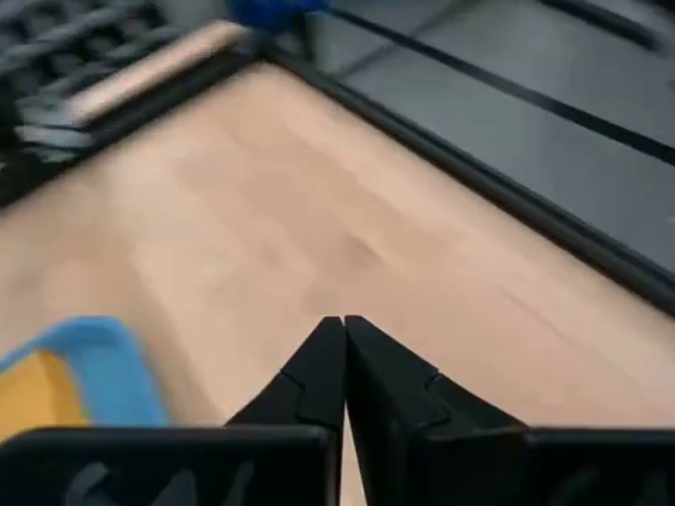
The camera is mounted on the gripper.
Q1. what's the real distance the point at (213, 162) to the point at (515, 127)
Answer in m.
A1. It's about 1.67 meters.

Q2. I need to know: is the point at (550, 78) over 4.5 meters from the camera?
A2. No

Q3. is the camera less than 1 meter away from the point at (539, 234)
A3. Yes

Q4. How far away does the point at (213, 162) sit from the point where this was shot? Answer in m.
A4. About 0.54 meters from the camera.

Q5. For this image, determine the depth of the point at (513, 131). Answer in m.
A5. Looks like 1.89 meters.

Q6. Measure how much further back the point at (515, 127) is relative to the point at (287, 69). Answer in m.
A6. Estimated 1.28 meters.

